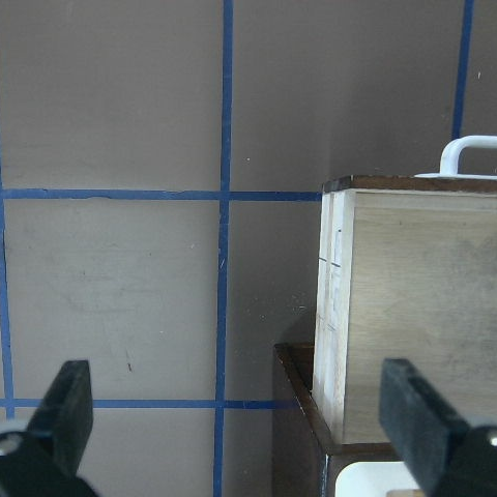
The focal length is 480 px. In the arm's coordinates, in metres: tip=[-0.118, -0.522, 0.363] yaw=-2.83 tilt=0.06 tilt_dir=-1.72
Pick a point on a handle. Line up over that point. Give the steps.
Handle: pixel (454, 149)
Spot straight below the gripper: (211, 230)
Gap right in the image ~ 0.179 m
Gap up in the image ~ 0.077 m
Image right, in the arm's axes = (cos(yaw), sin(yaw)) = (cos(-2.83), sin(-2.83)) = (-0.952, -0.307)
Image up, in the arm's axes = (-sin(yaw), cos(yaw)) = (0.307, -0.952)
Move = gap right * image right + gap up * image up = 0.179 * (-0.952, -0.307) + 0.077 * (0.307, -0.952) = (-0.147, -0.128) m
Target = tip + move = (-0.118, -0.522) + (-0.147, -0.128) = (-0.265, -0.650) m
Length of the move = sqrt((-0.147)**2 + (-0.128)**2) = 0.195 m
Already lined up (within 0.02 m)? 0.195 >= 0.02, so no
